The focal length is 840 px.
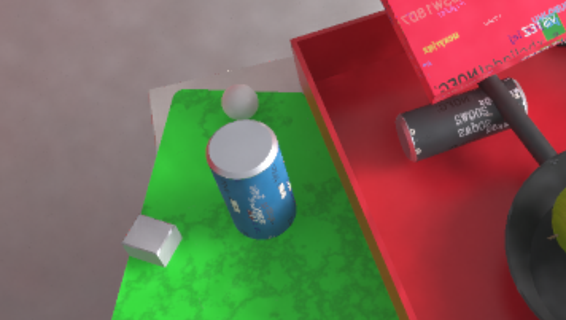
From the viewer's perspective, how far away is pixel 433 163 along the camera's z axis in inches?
34.59

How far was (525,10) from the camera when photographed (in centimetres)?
80.0

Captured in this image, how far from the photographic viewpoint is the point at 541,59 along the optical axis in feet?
3.06

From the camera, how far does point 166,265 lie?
863 mm

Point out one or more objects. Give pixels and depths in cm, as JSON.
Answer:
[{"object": "can", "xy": [251, 179], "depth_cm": 76.8}]

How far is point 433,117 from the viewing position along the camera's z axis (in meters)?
0.85

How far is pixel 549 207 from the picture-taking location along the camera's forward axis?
0.82m
